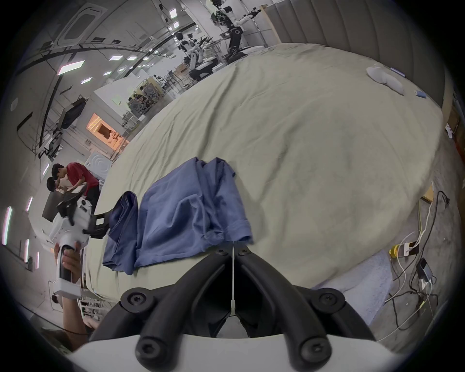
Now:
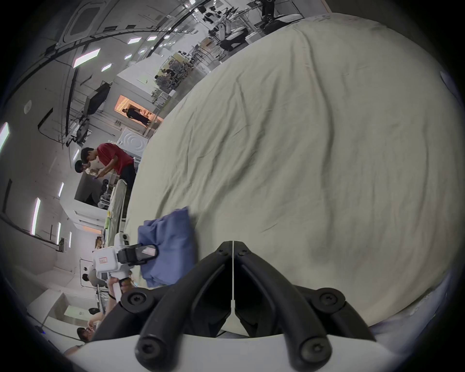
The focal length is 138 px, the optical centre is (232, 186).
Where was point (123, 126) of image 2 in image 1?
[92, 146]
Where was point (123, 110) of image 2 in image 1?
[95, 130]
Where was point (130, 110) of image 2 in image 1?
[101, 130]
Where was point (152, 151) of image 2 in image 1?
[113, 175]
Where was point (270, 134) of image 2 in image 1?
[171, 163]
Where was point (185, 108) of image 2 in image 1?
[141, 138]
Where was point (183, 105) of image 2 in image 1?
[140, 135]
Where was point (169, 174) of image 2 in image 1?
[119, 194]
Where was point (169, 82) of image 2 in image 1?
[140, 107]
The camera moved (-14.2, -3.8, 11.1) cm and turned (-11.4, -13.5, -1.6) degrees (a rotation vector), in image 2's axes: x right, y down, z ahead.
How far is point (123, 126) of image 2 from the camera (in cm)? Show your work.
In image 1: (92, 146)
Lens distortion: too large to triangulate
Estimated depth ≈ 544.1 cm
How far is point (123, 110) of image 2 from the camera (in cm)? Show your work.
In image 1: (95, 130)
Lens distortion: too large to triangulate
Estimated depth ≈ 502.4 cm
